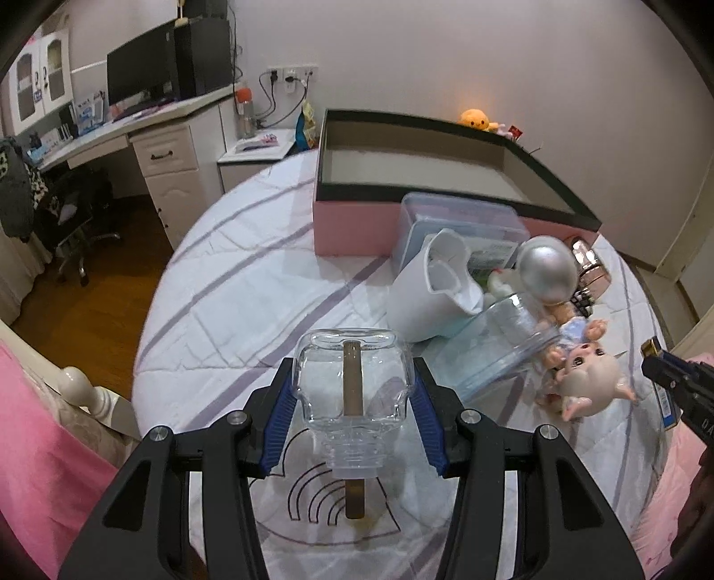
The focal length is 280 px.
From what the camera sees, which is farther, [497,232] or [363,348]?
[497,232]

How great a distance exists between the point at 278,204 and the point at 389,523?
0.838 ft

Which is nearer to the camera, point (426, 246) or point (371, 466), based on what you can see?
point (371, 466)

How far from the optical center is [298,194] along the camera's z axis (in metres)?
0.26

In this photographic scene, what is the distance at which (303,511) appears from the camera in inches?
3.67

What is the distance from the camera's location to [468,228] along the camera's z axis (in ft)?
0.50

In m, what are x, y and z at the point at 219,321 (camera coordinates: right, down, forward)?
(-0.081, 0.017, 0.156)

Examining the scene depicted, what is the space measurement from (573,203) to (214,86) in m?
1.29

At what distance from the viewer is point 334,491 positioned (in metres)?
0.10

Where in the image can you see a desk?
(134,134)

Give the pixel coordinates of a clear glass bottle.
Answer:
(350, 384)

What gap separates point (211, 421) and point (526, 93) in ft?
5.44

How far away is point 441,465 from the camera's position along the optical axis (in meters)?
0.06

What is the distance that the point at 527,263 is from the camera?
135 mm

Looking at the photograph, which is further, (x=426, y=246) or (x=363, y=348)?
(x=426, y=246)

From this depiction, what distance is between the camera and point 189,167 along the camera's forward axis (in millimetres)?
827

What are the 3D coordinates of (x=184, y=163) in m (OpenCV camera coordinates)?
(-0.625, -0.490, 0.809)

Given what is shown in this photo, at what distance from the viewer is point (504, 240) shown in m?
0.16

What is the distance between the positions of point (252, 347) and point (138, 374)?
8.3 cm
